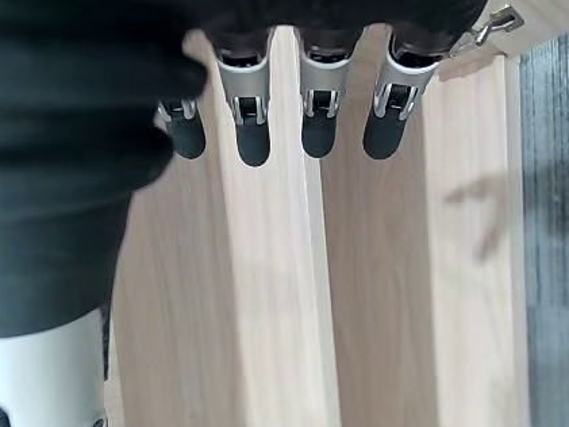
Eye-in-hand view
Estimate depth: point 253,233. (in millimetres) Its depth is about 359 millimetres.
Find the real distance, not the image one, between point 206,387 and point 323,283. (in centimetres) The distance is about 19.1 centimetres.
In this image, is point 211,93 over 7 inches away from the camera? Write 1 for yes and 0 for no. 1
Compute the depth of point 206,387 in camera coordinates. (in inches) Looks like 16.6 inches.
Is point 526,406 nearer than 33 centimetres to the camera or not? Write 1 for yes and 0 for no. 0
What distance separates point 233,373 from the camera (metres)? Somewhere near 0.391 metres.
